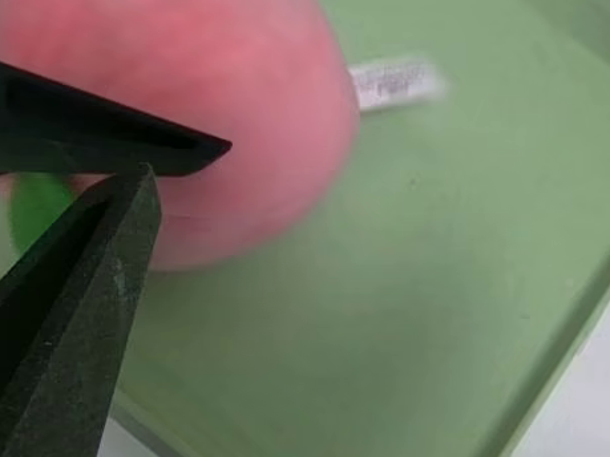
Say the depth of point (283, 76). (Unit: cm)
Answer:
22.6
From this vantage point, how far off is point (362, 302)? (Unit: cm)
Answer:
29.0
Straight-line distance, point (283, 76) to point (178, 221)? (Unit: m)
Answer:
0.046
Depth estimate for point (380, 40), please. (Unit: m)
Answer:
0.335
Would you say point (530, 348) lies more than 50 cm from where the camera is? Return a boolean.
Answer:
false
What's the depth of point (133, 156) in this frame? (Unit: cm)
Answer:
19.5
